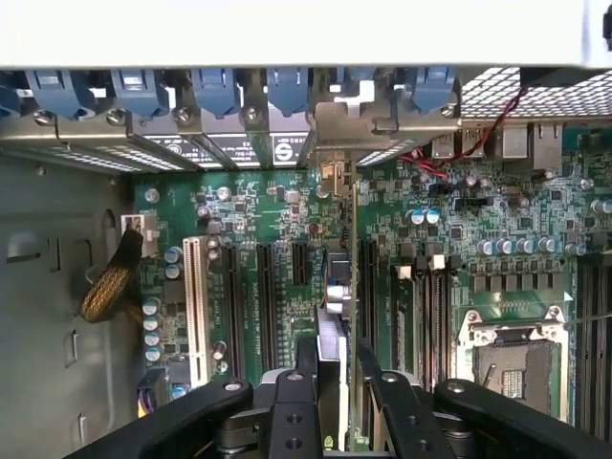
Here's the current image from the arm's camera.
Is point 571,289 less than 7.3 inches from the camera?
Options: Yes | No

No

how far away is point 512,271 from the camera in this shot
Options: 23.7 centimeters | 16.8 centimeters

23.7 centimeters

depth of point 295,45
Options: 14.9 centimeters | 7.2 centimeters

7.2 centimeters

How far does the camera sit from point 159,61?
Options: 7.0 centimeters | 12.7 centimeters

7.0 centimeters

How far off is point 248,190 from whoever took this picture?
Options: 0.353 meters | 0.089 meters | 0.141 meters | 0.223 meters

0.223 meters

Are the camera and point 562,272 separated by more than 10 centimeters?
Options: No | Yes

Yes

